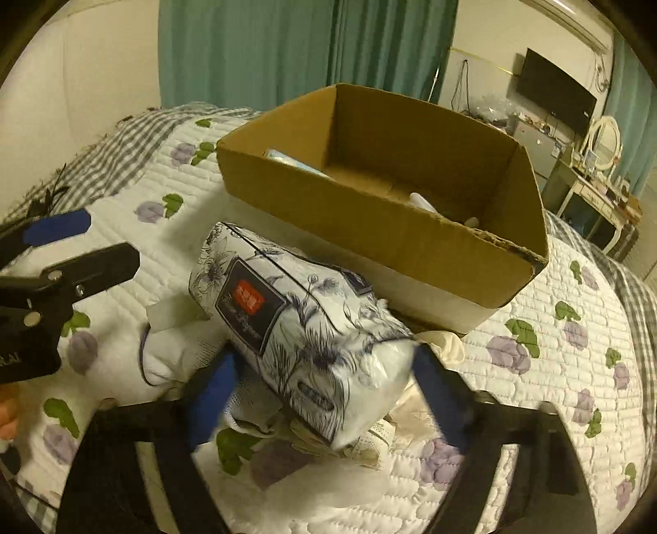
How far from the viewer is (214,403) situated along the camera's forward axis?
0.077 m

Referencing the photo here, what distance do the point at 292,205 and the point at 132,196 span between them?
0.267 meters

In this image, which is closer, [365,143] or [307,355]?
[307,355]

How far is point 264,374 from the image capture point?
9.2cm

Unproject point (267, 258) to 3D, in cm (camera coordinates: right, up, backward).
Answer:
(-2.5, 0.7, -10.1)

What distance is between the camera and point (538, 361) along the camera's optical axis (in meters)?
0.155

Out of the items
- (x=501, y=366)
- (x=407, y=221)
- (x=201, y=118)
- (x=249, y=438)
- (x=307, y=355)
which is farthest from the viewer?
(x=201, y=118)

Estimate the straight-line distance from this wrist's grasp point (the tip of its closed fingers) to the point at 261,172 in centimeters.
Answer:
10.2

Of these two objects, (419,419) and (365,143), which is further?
(365,143)

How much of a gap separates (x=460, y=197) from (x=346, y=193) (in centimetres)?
20.8

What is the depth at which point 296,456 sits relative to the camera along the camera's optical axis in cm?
12.4

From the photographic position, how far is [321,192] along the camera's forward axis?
4.74 inches

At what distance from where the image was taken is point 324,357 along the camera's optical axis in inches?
3.13

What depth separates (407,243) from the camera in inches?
4.64

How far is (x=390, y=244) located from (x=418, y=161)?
0.182 m

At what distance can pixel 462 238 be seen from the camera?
10.0cm

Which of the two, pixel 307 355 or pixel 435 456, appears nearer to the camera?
pixel 307 355

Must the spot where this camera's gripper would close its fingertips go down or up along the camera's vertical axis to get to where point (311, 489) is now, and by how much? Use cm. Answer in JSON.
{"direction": "down", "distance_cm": 6.7}

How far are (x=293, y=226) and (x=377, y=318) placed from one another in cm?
8.1

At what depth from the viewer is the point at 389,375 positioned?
8.5 centimetres

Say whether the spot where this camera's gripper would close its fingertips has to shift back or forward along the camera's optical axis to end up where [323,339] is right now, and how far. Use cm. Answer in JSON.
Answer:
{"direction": "back", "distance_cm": 4.7}

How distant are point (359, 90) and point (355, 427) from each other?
28.6 cm

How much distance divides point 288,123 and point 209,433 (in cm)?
22.5

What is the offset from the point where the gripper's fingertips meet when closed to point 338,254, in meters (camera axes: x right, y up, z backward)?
(0.005, 0.050, -0.019)

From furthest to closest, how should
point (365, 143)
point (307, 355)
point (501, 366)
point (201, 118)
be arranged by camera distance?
point (201, 118) → point (365, 143) → point (501, 366) → point (307, 355)

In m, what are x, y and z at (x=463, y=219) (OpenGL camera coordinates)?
(0.149, 0.063, -0.247)

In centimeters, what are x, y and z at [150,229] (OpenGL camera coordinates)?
(-19.3, 5.1, -22.4)
